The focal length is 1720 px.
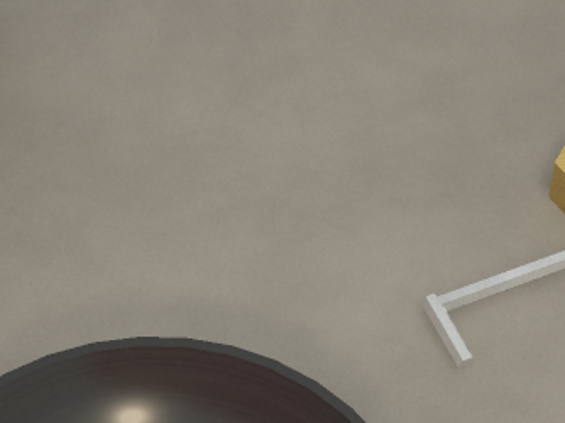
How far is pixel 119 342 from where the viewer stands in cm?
46.6

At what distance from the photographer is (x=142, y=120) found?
554 millimetres

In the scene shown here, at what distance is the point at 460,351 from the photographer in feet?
1.615

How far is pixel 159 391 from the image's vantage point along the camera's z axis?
1.539ft

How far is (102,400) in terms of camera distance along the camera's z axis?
46.8 centimetres

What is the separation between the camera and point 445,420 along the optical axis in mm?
484

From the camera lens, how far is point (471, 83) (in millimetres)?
562
